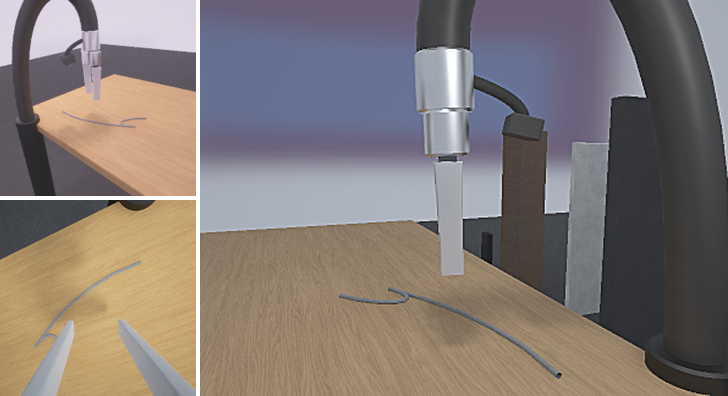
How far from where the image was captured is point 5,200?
747mm

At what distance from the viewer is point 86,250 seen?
210mm

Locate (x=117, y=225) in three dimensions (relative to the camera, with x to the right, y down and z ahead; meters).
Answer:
(0.037, -0.144, 0.206)

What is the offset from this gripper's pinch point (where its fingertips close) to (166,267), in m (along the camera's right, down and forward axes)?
(0.147, -0.110, 0.077)

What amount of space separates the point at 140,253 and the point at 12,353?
0.39 m

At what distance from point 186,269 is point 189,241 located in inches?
2.14

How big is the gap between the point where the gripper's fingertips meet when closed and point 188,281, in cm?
23.3

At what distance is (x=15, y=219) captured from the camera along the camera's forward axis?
2.559 feet

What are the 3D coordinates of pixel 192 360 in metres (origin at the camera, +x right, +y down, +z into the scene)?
(0.243, 0.161, 0.289)

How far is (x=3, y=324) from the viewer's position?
226 mm

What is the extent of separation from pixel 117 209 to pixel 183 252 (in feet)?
0.53

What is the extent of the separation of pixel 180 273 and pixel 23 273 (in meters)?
0.34

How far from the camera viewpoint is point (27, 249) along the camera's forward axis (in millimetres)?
199

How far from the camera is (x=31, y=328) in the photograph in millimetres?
234

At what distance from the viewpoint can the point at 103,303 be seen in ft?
0.78

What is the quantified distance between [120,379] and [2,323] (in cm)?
33.9

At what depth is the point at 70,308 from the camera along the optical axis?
0.23 metres

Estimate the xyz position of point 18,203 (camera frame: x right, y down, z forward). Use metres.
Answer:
(-0.640, -0.761, 0.760)

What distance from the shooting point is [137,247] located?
0.716 feet

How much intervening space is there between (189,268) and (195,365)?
0.26 meters
